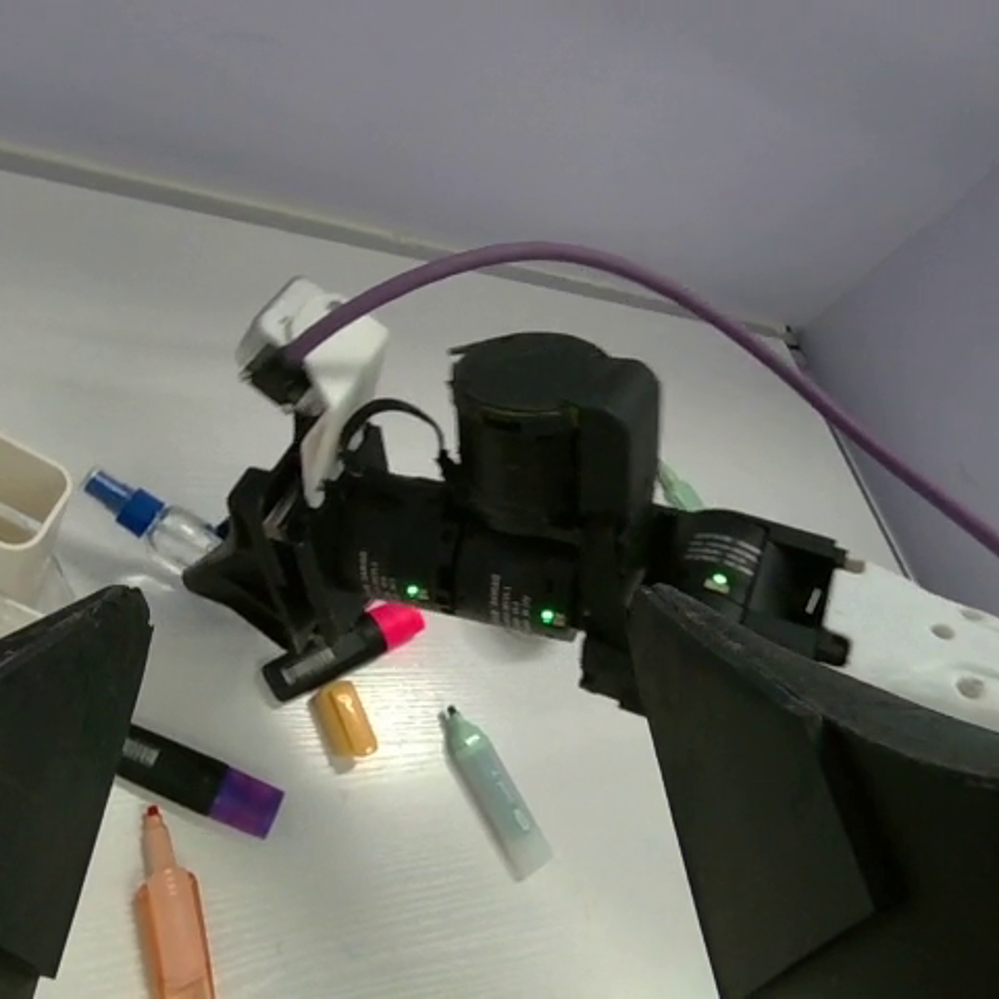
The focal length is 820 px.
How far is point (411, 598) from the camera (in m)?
0.341
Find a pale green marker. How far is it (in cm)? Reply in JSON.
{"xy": [496, 791], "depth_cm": 46.8}
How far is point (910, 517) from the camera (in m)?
0.855
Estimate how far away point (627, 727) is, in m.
0.548
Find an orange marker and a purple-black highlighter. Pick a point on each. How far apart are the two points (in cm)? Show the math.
Orange marker: at (169, 916), depth ≈ 36.3 cm
Purple-black highlighter: at (200, 775), depth ≈ 39.6 cm
Gap in the image plane ≈ 5.4 cm
Depth gap = 39.6 - 36.3 = 3.3 cm
Total distance = √(gap in the image plane² + depth gap²) = √(5.4² + 3.3²) = 6.3 cm
